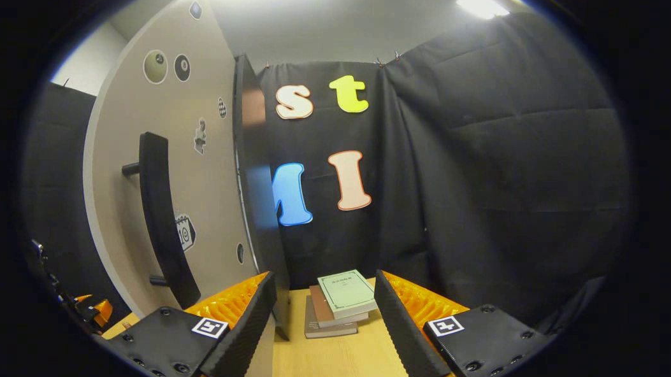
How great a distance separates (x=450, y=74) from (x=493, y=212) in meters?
0.635

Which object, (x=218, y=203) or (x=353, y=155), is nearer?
(x=218, y=203)

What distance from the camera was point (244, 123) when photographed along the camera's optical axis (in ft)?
1.307

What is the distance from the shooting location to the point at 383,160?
3.137 ft

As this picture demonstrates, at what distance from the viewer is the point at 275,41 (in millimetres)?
960

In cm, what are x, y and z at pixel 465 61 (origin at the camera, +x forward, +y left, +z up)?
(53.5, -52.8, 57.2)

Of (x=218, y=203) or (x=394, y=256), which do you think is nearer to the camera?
(x=218, y=203)

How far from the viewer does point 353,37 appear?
103.8 cm

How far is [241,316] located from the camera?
79 mm

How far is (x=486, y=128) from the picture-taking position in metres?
0.552

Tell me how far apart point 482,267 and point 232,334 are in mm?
864

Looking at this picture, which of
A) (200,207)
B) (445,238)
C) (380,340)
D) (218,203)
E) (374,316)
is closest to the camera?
(200,207)

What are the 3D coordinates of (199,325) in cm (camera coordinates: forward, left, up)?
(5.6, 6.1, -7.1)

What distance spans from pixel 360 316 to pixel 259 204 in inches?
19.02

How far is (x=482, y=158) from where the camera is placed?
594 millimetres

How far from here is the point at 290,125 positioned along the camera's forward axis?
897 mm

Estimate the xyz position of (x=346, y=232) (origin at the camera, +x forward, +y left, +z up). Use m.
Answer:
(0.905, -0.050, -0.224)

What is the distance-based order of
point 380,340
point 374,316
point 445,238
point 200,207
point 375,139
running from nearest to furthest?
point 200,207 < point 380,340 < point 374,316 < point 445,238 < point 375,139

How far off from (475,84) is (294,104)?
0.818 meters

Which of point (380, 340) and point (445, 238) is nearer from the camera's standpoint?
point (380, 340)

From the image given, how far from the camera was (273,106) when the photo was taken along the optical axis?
0.891 m

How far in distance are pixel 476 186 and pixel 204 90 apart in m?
0.844

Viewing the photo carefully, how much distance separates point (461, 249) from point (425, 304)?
78.4 cm
